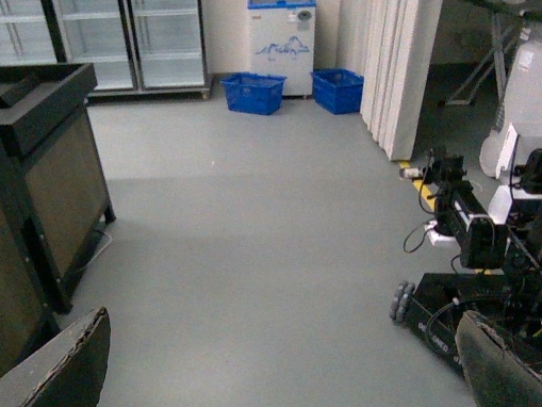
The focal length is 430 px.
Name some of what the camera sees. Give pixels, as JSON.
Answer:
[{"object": "white freezer", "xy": [282, 27]}]

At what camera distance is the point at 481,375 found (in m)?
0.091

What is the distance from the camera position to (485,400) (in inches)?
3.51

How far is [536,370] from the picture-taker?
0.078 metres

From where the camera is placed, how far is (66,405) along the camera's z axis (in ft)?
0.249

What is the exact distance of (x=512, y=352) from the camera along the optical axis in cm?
8.3

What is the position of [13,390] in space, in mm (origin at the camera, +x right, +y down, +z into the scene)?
(-43, 31, 67)

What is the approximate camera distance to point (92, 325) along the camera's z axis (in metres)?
0.086

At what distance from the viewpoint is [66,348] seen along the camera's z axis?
3.06 inches

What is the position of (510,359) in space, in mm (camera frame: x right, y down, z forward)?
(46, 30, 82)

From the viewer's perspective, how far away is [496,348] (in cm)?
8.6
